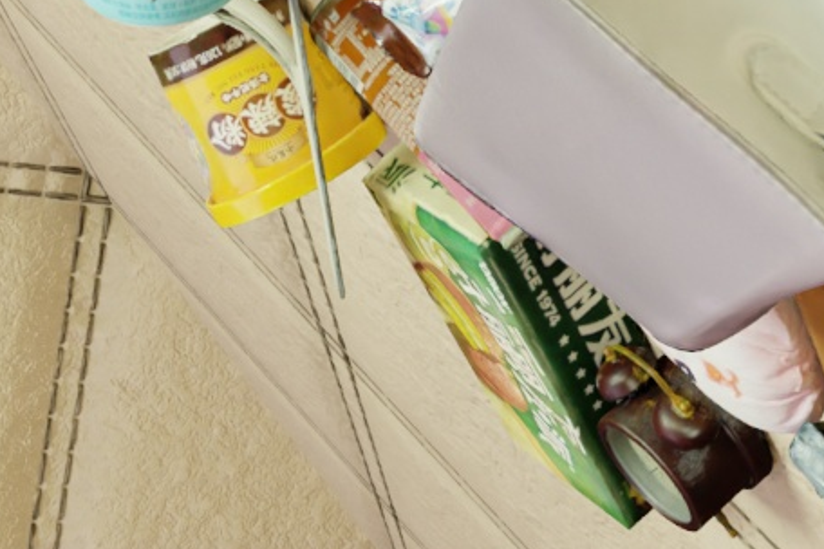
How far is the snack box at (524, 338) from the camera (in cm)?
92.3
